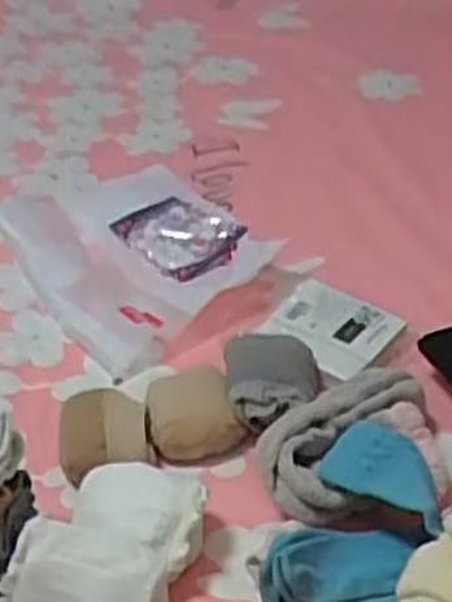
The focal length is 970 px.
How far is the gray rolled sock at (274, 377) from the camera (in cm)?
72.7
